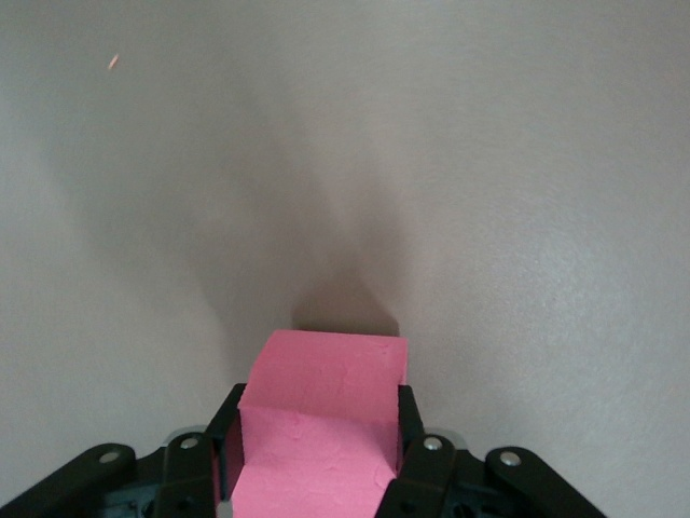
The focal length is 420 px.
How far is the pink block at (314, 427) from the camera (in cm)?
13.2
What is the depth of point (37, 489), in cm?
9.6
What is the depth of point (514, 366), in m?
0.186
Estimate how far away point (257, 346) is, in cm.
20.0
